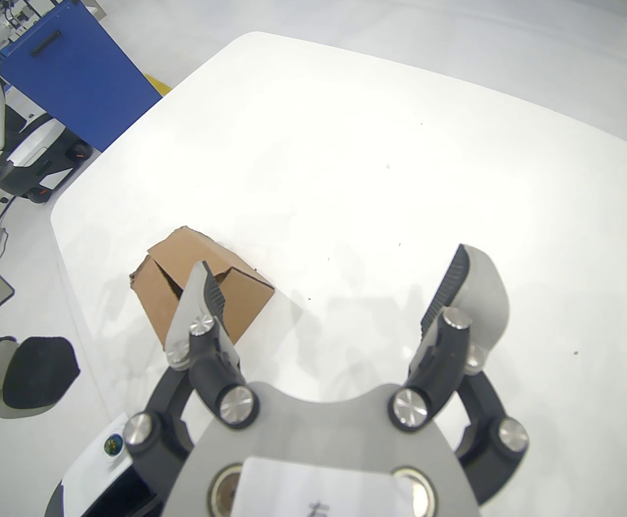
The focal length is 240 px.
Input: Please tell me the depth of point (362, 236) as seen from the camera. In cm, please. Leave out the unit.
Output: 26.5
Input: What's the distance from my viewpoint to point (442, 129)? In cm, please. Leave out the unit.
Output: 30.0
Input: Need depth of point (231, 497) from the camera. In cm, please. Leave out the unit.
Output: 4.6
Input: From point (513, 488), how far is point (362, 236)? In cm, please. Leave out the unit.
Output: 24.3
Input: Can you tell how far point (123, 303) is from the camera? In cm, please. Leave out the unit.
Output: 29.9
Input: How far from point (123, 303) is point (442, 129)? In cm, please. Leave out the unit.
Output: 48.0
